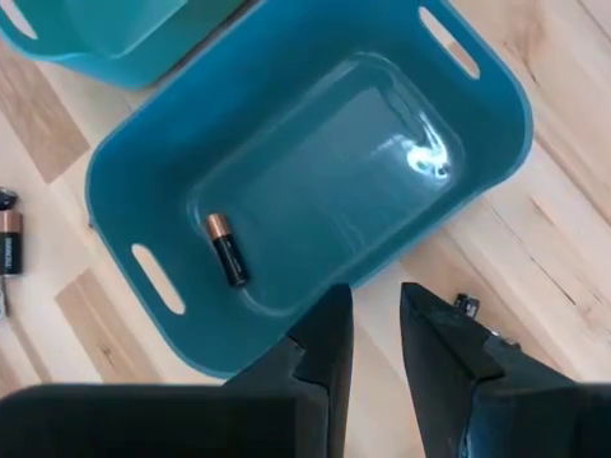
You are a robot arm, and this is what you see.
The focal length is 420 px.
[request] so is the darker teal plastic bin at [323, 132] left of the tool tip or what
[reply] yep
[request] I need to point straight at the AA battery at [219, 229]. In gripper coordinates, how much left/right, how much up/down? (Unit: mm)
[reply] The sideways and vertical offset from the gripper's axis to the AA battery at [219, 229] is 87 millimeters to the left and 38 millimeters down.
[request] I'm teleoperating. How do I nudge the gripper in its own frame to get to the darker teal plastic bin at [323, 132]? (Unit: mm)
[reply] The hand-frame displacement from the fingertips to the darker teal plastic bin at [323, 132] is 18 millimeters to the left, 21 millimeters up and 187 millimeters forward.
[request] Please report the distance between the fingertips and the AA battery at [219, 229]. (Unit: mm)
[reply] About 186 millimeters straight-line.
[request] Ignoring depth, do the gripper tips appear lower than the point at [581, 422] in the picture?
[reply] Nope.
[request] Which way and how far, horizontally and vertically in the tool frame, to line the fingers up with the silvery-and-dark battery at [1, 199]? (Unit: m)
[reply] Shift 0.266 meters to the left and 0.030 meters down.
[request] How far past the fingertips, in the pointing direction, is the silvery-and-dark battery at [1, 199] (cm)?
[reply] Still 20.7 centimeters.
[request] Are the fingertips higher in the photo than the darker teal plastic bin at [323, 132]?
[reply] Nope.
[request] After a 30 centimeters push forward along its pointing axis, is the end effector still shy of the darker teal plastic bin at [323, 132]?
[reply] nope
